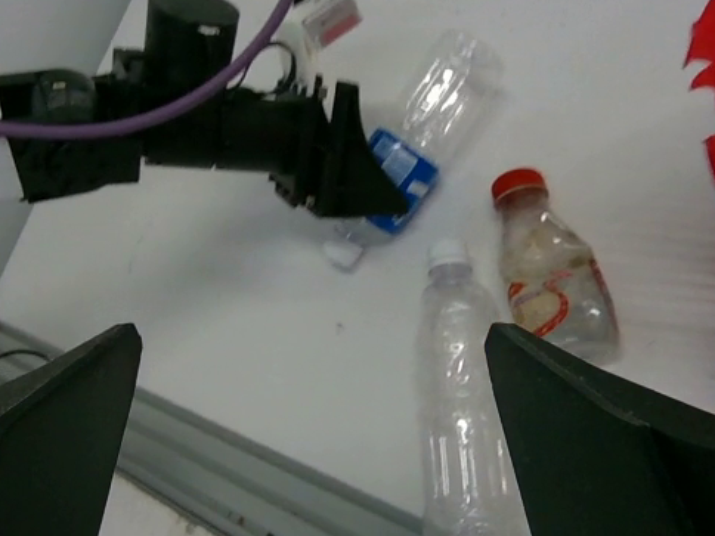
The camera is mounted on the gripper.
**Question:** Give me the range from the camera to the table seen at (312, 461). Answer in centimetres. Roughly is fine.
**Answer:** ~47 cm

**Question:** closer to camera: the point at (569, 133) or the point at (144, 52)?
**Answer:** the point at (144, 52)

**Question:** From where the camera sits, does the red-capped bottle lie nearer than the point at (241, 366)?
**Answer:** yes

